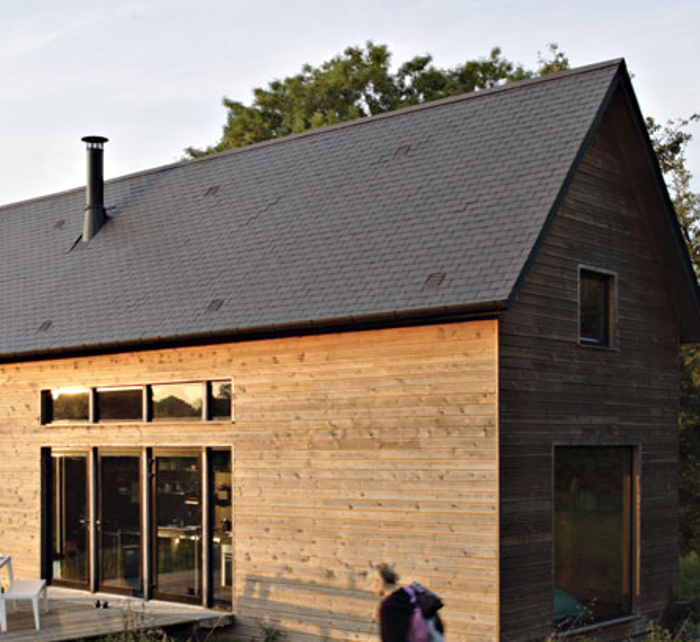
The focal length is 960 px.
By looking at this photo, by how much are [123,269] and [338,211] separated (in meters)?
3.86

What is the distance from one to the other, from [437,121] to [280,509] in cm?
572

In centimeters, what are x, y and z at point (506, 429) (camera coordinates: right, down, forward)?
(164, 115, 1027)

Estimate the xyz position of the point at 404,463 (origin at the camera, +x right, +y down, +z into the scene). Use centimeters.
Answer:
(60, 158, 1068)

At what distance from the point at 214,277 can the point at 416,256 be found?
3.26 meters

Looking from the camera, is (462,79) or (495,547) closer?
(495,547)

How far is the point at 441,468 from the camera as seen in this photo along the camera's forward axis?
10.4 meters

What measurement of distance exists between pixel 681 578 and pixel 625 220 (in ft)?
23.0

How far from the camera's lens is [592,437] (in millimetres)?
11859

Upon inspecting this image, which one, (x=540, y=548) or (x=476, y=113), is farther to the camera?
(x=476, y=113)

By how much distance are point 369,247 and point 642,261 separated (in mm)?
3880

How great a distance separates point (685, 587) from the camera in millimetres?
15335

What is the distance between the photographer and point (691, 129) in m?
22.5

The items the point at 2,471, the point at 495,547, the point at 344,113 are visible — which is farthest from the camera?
the point at 344,113

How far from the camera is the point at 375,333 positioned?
36.3 feet

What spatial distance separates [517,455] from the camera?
10.4m

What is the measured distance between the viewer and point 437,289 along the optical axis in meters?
10.5

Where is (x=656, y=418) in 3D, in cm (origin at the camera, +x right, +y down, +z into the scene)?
(410, 132, 1330)

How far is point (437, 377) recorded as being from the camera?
34.7ft

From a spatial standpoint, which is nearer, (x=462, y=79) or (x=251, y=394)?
(x=251, y=394)

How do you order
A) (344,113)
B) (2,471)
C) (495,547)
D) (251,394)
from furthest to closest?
1. (344,113)
2. (2,471)
3. (251,394)
4. (495,547)

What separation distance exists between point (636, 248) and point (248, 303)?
5143 millimetres

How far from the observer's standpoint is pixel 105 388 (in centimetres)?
1364
